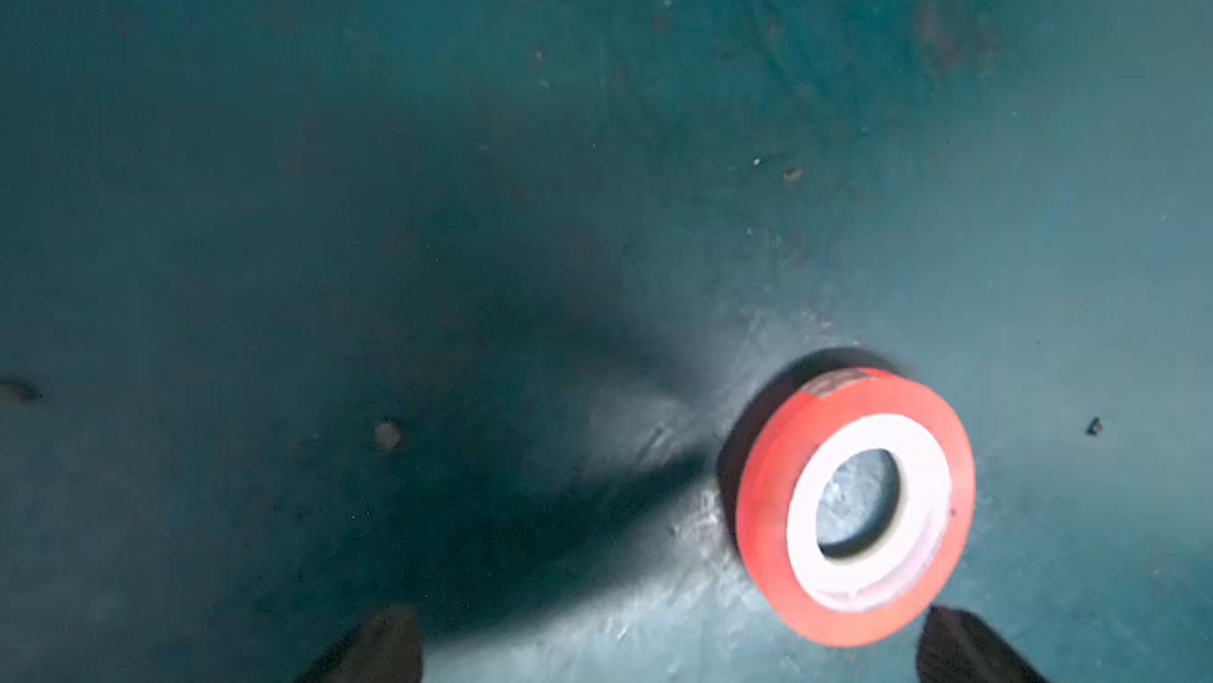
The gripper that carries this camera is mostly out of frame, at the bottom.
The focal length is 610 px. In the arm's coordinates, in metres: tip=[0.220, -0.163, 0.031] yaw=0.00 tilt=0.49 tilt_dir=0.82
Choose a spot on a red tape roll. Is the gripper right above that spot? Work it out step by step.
Red tape roll: at (767, 489)
Going straight down, the gripper lands at: (635, 577)
Gap right in the image ≈ 0.025 m
Gap up in the image ≈ 0.014 m
Image right, in the arm's axes = (cos(yaw), sin(yaw)) = (cos(0.00), sin(0.00)) = (1.000, 0.000)
Image up, in the arm's axes = (-sin(yaw), cos(yaw)) = (0.000, 1.000)
Move = gap right * image right + gap up * image up = 0.025 * (1.000, 0.000) + 0.014 * (0.000, 1.000) = (0.025, 0.014) m
New position = tip + move = (0.220, -0.163) + (0.025, 0.014) = (0.245, -0.149) m
Distance to move = sqrt(0.025^2 + 0.014^2) = 0.029 m
Lined up (within 0.02 m)? 0.029 >= 0.02, so no
